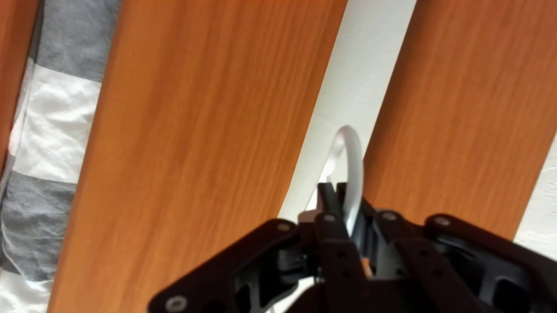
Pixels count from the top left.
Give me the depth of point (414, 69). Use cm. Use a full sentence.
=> The scene depth at point (414, 69) is 23.4 cm.
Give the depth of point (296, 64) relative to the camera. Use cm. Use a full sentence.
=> The camera sees point (296, 64) at a depth of 22.1 cm.
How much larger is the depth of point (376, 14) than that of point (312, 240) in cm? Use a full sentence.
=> Seen from the camera, point (376, 14) lies further off than point (312, 240) by about 13.7 cm.
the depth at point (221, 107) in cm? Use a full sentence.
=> Point (221, 107) lies at roughly 22.2 cm from the camera.
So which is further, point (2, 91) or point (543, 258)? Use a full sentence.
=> For point (2, 91) versus point (543, 258), the deeper object is point (2, 91).
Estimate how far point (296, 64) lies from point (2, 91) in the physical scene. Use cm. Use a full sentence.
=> The segment joining point (2, 91) and point (296, 64) has a length of 20.0 cm.
